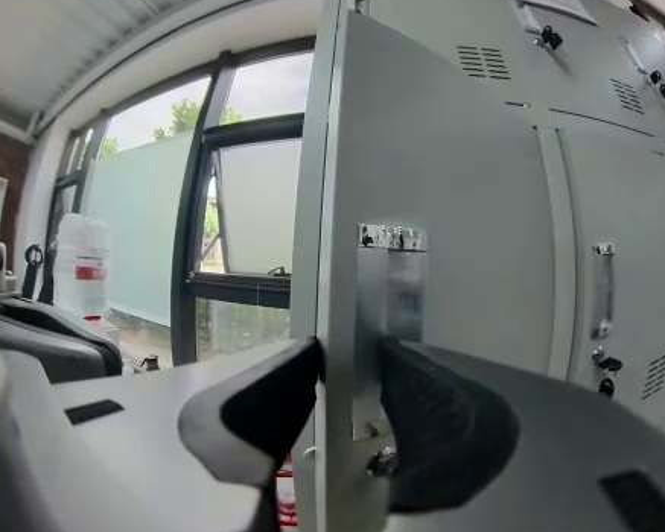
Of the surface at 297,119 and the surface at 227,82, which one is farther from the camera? the surface at 227,82
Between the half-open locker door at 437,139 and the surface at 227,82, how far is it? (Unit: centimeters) 167.3 centimetres
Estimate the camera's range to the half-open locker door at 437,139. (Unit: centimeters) 11.4 centimetres
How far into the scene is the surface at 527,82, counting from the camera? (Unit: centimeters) 17.7 centimetres
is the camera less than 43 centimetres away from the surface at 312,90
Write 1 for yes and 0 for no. 1
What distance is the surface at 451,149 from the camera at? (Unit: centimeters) 11.7 centimetres
